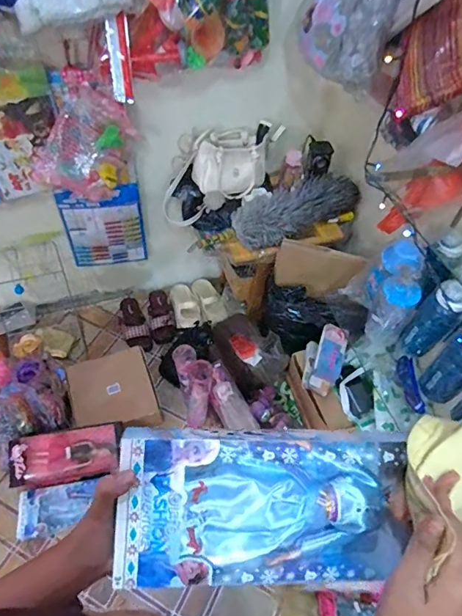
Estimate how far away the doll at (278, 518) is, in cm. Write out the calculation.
Endpoints: (115, 529), (409, 529)
True size ≈ 26.4 cm
Size in the image = 409 - 115 = 294 px
Focal length ≈ 430 px
Depth = focal length * true size / size in the image = 430 * 26.4 / 294 = 38.6 cm
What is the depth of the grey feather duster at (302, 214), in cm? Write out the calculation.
Endpoints: (235, 236), (354, 182)
True size ≈ 38.0 cm
Size in the image = sqrt((354 - 235)^2 + (236 - 182)^2) = 131 px
Depth = focal length * true size / size in the image = 430 * 38.0 / 131 = 124.7 cm
